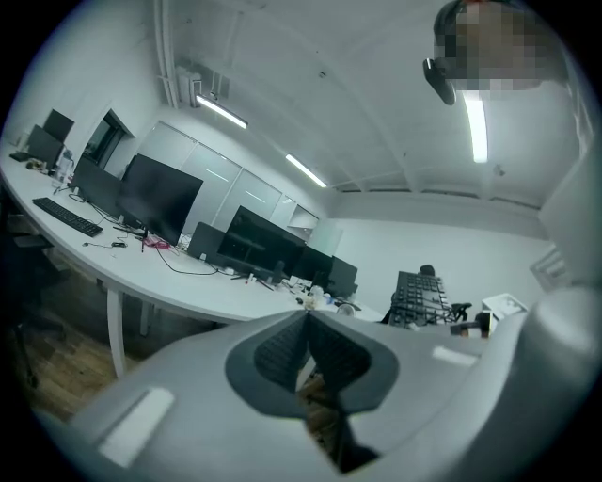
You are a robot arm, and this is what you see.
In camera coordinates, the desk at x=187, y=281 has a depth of 2 feet.
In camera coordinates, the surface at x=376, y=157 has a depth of 9 feet.
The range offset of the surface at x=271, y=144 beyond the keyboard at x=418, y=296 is 10 feet.
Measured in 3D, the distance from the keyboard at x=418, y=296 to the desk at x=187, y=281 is 3 feet.
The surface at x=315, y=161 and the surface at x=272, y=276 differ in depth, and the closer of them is the surface at x=272, y=276.
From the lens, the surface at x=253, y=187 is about 11 feet away.
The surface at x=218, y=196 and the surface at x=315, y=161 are 9 feet apart.
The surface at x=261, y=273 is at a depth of 4 feet.
